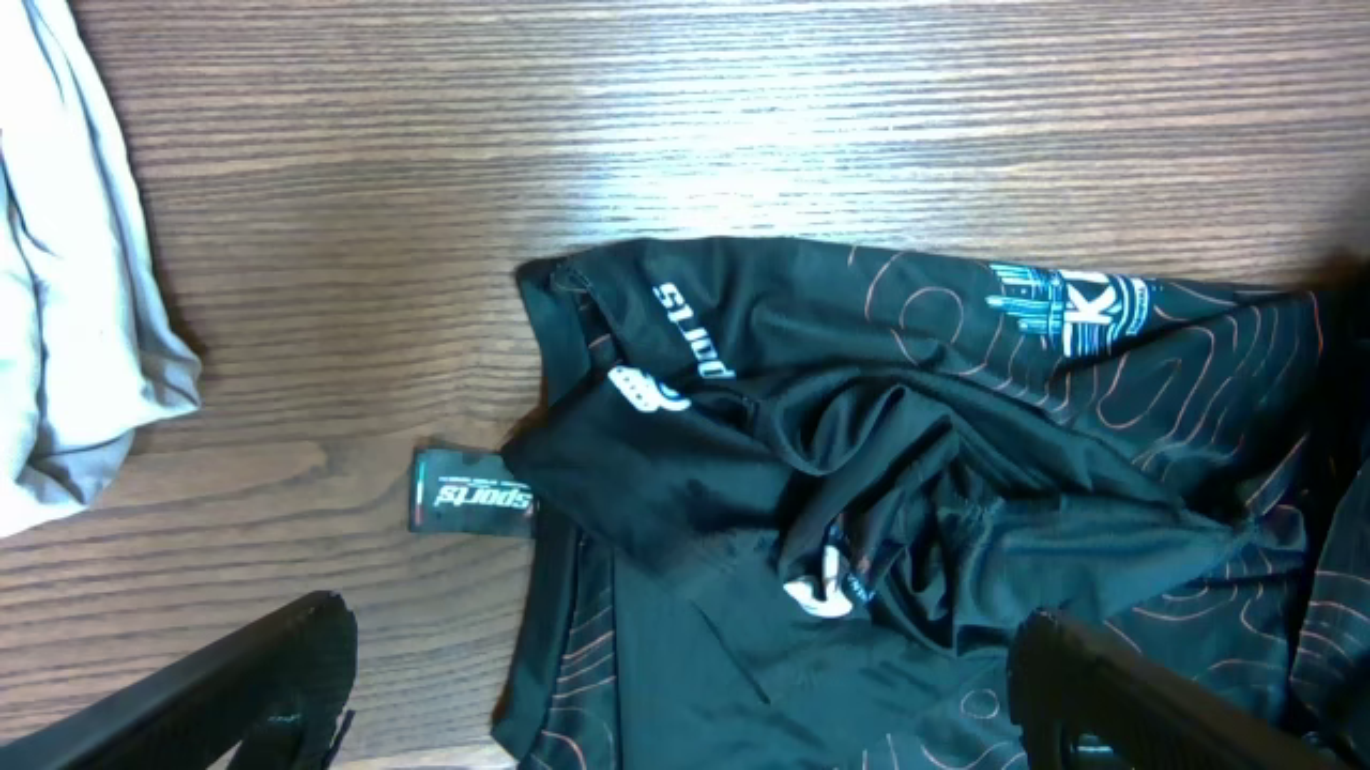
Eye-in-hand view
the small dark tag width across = 0.029 m.
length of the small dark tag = 0.040 m.
